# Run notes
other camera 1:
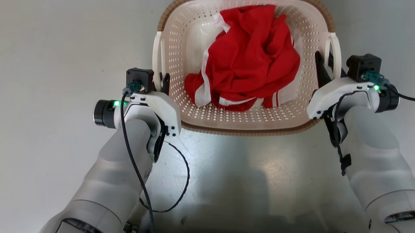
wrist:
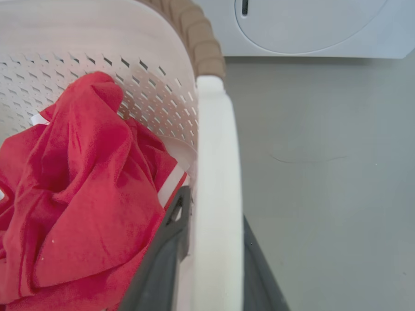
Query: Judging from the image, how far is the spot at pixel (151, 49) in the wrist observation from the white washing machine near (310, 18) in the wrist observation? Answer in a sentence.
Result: Measured in 3D, the distance from the spot at pixel (151, 49) in the wrist observation to the white washing machine near (310, 18) in the wrist observation is 124mm.
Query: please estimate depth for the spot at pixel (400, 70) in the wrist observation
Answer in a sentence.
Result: The spot at pixel (400, 70) in the wrist observation has a depth from the camera of 193mm.
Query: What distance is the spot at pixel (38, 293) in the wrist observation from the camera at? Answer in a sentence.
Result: Relative to the camera, the spot at pixel (38, 293) in the wrist observation sits at a depth of 107mm.
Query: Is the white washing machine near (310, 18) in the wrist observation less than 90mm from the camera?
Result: no
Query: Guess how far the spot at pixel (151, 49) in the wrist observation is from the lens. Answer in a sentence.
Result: The spot at pixel (151, 49) in the wrist observation has a depth from the camera of 104mm.
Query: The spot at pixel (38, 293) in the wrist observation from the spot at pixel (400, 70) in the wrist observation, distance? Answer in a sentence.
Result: A string stretched from the spot at pixel (38, 293) in the wrist observation to the spot at pixel (400, 70) in the wrist observation would measure 301mm.
